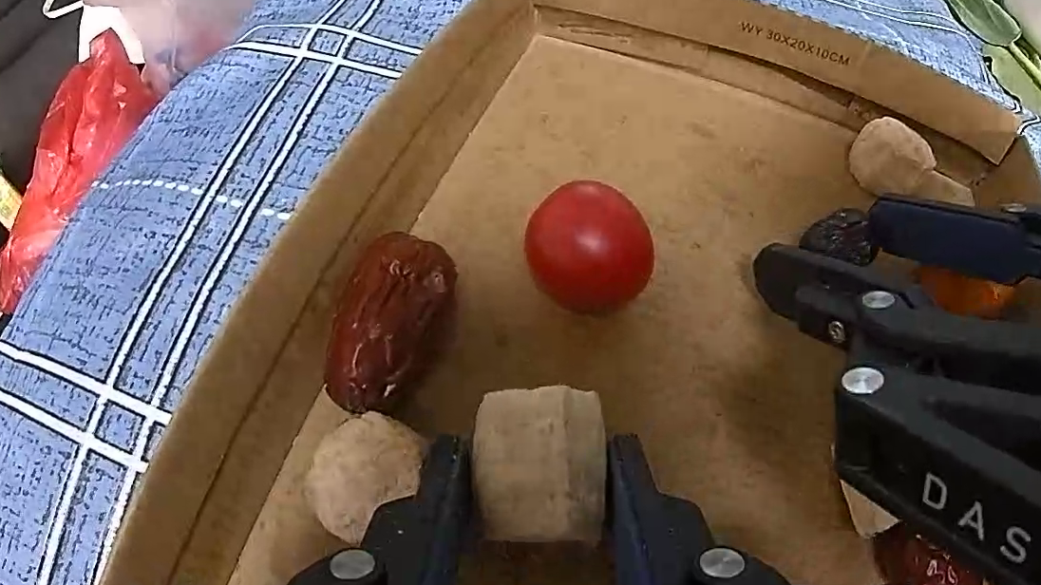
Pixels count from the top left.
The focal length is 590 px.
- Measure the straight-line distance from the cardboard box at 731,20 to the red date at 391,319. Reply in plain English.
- My estimate is 0.157 metres.
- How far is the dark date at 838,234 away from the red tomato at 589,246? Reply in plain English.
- Approximately 0.076 metres.
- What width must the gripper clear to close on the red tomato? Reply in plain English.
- Looks like 0.033 metres.
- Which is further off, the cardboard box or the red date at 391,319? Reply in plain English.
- The cardboard box, by depth.
